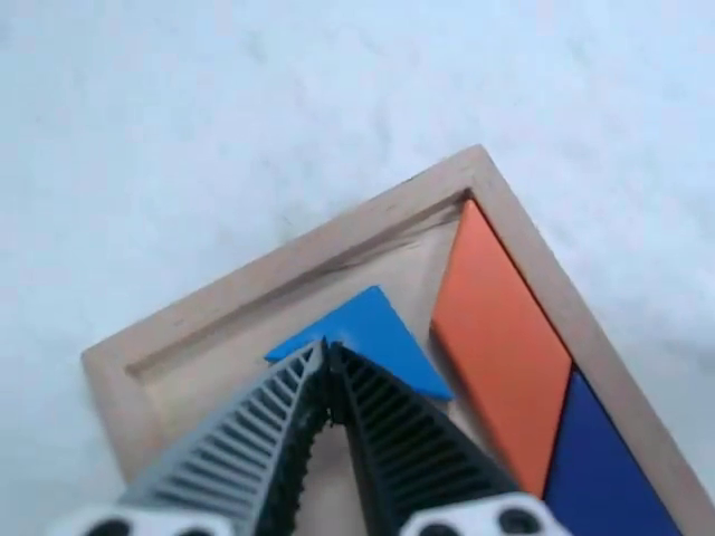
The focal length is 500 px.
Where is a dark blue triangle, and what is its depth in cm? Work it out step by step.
Location: (609, 468)
Edge pixels: (548, 502), (629, 451)
Span in the image = √((629 - 548)² + (502 - 451)²) = 96 px
Real span ≈ 2.2 cm
Distance = focal length · real span / span in the image = 500 · 2.2 / 96 = 11.5 cm
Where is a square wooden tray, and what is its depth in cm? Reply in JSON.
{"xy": [279, 260], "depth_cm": 13.7}
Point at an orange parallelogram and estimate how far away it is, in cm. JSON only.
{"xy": [496, 334], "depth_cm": 12.5}
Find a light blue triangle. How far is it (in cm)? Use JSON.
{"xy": [375, 324], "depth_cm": 13.1}
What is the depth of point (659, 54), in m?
0.15
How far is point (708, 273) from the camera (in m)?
0.14
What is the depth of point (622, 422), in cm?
11.9
